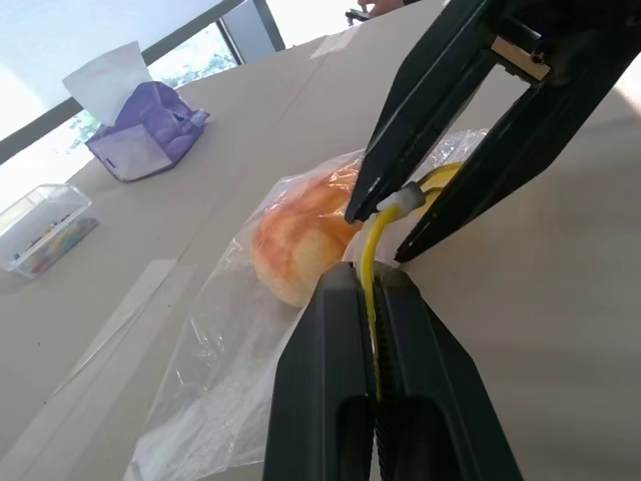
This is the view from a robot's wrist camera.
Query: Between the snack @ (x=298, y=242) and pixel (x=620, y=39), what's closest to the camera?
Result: pixel (x=620, y=39)
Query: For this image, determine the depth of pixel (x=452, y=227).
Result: about 9.8 centimetres
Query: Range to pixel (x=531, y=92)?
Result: about 9.8 centimetres
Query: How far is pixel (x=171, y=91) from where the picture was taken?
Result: about 48.7 centimetres
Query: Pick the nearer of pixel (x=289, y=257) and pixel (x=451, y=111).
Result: pixel (x=451, y=111)
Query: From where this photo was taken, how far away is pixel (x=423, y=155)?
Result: about 9.9 centimetres
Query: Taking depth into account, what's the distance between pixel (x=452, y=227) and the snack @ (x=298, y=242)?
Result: about 10.3 centimetres
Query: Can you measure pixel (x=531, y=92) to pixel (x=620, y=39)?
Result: about 2.0 centimetres
